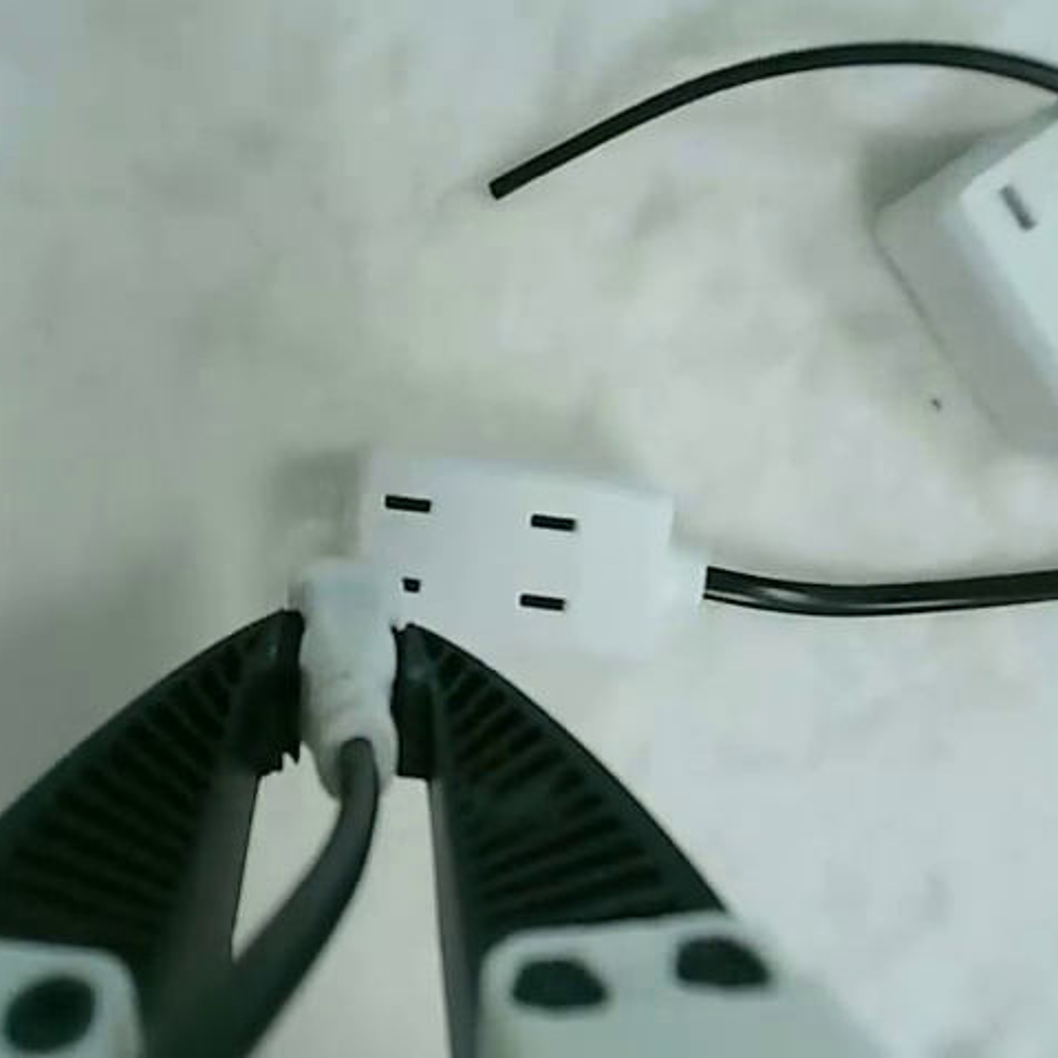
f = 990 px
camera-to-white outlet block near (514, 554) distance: 6.3 inches.
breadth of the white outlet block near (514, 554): 1.3 inches.
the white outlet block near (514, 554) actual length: 2.3 inches.
